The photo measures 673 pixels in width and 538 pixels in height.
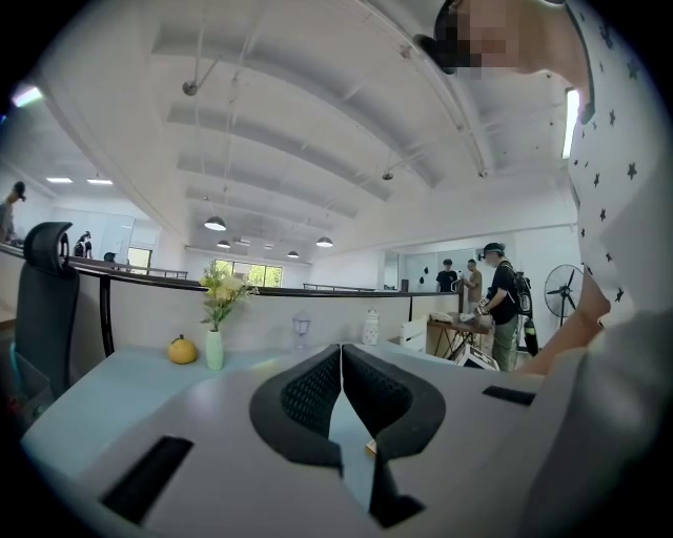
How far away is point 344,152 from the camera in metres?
2.875

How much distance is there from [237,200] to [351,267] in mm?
4245

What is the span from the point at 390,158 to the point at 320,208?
2668 mm

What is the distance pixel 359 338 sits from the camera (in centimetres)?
85.8

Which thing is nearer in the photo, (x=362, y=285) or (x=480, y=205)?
(x=480, y=205)

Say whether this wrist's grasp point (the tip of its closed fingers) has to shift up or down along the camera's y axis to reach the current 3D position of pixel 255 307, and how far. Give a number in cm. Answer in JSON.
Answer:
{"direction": "down", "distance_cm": 11.0}

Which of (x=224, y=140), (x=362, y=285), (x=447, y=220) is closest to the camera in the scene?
(x=224, y=140)

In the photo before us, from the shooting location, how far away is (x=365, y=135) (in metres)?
2.259

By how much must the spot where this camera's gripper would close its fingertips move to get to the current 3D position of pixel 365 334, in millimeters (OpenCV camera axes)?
(134, 298, 660)

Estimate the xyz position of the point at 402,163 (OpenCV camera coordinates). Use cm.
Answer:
(120.6, -193.3, 254.2)

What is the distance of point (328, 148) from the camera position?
2.777m

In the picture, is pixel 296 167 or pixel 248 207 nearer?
pixel 296 167

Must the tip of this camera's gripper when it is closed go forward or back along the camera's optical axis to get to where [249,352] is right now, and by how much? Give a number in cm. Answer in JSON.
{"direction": "forward", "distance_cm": 42.1}

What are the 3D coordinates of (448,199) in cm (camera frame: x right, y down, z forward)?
(255.3, -155.6, 306.2)

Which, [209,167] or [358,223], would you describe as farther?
[358,223]

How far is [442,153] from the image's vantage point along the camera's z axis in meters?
2.345

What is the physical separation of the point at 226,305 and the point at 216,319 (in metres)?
0.057

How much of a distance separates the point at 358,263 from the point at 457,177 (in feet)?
12.215

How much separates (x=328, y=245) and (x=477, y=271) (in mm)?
3800

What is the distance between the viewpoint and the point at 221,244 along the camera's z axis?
4708 mm

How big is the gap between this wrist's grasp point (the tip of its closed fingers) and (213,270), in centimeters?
46.7

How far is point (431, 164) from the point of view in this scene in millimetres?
2723

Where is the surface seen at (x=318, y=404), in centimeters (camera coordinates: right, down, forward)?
(-1.1, 7.6, 7.1)

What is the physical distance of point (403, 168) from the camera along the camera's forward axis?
108.94 inches

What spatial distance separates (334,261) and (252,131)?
14.745ft

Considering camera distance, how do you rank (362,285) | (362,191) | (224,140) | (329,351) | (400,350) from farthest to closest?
(362,285) > (362,191) > (224,140) > (400,350) > (329,351)

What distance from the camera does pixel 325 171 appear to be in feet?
11.010
